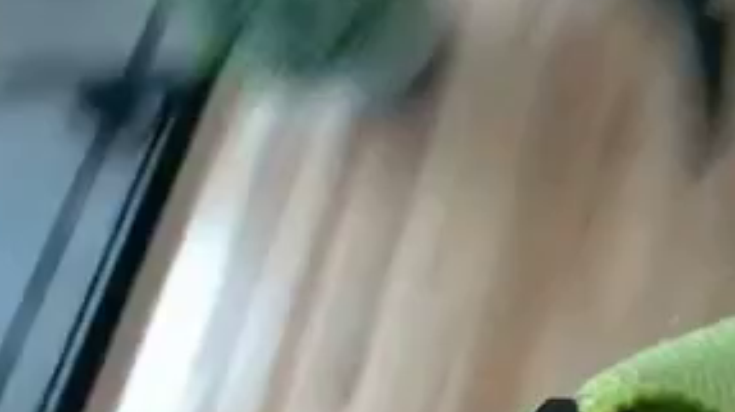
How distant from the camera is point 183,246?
549mm

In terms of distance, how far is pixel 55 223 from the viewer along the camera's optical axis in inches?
80.73

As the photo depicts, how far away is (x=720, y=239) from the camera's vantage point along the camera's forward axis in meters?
0.367

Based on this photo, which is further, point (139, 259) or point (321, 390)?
point (139, 259)

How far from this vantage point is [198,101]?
1.970ft

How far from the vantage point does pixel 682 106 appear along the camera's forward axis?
0.413m

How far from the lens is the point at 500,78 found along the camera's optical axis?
1.591 feet

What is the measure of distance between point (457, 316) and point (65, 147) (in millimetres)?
1926

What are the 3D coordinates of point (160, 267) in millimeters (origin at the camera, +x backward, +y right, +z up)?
(-549, -126, -40)

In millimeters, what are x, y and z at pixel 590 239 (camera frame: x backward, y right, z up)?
(-403, 111, -16)

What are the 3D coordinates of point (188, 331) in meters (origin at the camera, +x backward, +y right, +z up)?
(-0.510, -0.103, -0.075)

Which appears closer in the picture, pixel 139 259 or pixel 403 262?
pixel 403 262

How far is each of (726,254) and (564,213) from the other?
3.42 inches

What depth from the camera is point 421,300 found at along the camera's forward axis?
43.6 cm

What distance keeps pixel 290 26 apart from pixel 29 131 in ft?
6.677

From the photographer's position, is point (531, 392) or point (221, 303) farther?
point (221, 303)

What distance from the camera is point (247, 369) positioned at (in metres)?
0.473

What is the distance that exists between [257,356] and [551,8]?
263 mm

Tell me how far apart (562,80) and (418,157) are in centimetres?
9.2

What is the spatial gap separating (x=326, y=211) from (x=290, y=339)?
3.16 inches

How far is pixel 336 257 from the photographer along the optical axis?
1.578ft
